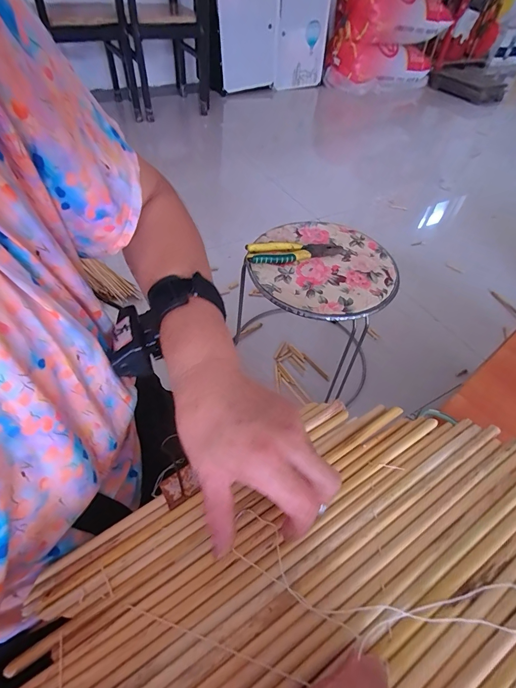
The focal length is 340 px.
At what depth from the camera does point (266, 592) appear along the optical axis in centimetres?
22.6

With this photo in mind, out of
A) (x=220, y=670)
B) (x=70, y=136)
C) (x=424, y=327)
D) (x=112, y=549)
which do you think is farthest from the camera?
(x=424, y=327)

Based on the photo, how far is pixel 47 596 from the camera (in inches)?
9.46

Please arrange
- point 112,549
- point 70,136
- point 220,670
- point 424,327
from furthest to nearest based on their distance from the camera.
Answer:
point 424,327 > point 112,549 > point 70,136 > point 220,670

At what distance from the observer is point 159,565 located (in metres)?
0.25

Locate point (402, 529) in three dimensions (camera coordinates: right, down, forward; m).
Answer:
(0.107, 0.136, 0.248)

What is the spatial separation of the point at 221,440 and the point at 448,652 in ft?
0.60

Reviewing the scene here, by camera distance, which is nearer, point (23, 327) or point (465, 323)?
point (23, 327)

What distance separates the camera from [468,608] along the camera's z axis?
0.691 ft

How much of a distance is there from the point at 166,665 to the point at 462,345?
1.01 m

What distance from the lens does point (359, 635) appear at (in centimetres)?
20.5

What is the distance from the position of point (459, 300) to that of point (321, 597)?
3.747 feet

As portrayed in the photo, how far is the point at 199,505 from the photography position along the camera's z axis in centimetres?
26.8

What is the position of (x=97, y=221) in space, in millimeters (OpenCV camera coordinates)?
(-126, -96, 264)

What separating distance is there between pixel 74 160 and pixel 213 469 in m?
0.23

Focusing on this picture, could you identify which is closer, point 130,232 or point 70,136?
point 70,136

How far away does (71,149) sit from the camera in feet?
0.74

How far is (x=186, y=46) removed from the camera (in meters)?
1.98

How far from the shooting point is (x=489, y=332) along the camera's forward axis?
0.99 meters

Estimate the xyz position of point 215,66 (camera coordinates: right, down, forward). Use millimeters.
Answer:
(-255, -1658, 2016)

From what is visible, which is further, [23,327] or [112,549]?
[112,549]

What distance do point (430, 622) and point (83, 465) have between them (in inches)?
9.96

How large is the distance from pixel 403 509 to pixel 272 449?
129 millimetres
